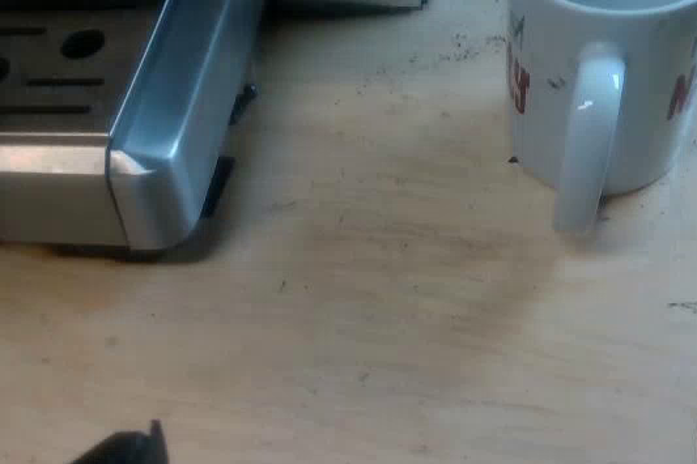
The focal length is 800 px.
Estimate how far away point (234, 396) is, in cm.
31.2
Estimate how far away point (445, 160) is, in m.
0.369
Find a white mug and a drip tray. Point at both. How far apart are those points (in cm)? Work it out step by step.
White mug: at (606, 62), depth: about 27.6 cm
Drip tray: at (120, 86), depth: about 32.4 cm
Offset across the image: about 18.5 cm
Depth offset = 32.4 - 27.6 = 4.8 cm
Total distance = sqrt(offset across the image^2 + depth offset^2) = sqrt(18.5^2 + 4.8^2) = 19.1 cm
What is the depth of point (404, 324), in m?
0.323
